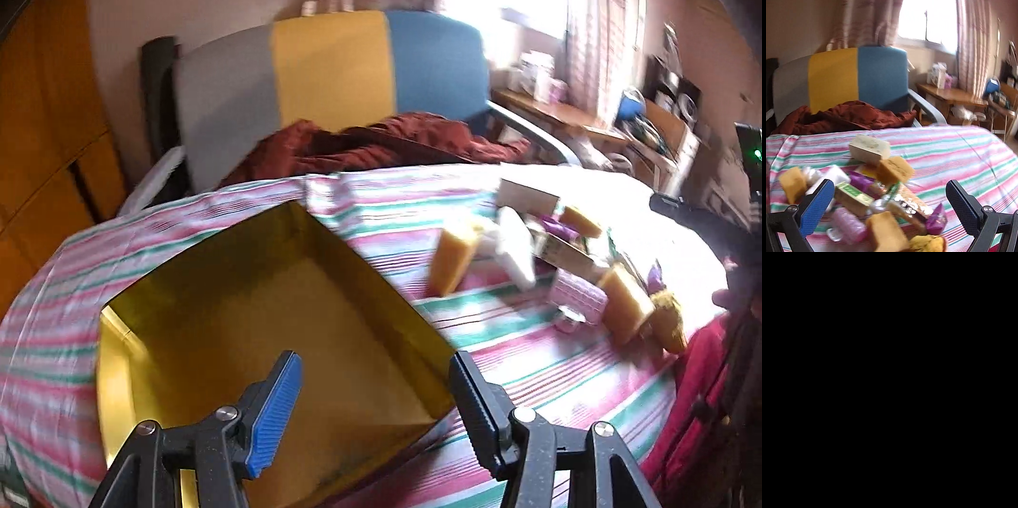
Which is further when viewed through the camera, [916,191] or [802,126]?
[802,126]

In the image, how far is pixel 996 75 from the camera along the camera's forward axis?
4.668ft

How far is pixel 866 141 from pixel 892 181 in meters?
0.134

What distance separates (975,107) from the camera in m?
1.069

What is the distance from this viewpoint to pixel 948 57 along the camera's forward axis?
125.7 cm

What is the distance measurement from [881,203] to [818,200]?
165 mm

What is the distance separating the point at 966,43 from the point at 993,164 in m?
1.282

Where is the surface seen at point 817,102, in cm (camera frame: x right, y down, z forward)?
(-54.9, -19.1, 87.7)

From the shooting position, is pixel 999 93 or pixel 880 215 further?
pixel 999 93

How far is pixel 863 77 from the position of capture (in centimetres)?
90.6

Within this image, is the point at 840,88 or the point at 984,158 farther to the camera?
the point at 840,88

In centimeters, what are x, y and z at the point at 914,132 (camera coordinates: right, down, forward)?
(8.4, 2.4, 49.3)

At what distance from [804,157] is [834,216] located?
0.238 metres

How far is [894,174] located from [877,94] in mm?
781

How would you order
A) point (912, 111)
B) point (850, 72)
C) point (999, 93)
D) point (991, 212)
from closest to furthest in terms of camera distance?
point (991, 212) → point (912, 111) → point (850, 72) → point (999, 93)

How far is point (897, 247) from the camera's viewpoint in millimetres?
128

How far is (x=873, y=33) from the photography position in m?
0.901

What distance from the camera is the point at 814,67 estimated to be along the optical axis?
2.651 ft

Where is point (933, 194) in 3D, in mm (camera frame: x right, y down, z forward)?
(94, 152, 264)

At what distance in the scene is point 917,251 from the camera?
0.387 feet

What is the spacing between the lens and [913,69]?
1.264m

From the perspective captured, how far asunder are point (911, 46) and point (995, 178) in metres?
1.269

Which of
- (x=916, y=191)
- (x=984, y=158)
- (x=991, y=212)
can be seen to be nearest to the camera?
(x=991, y=212)
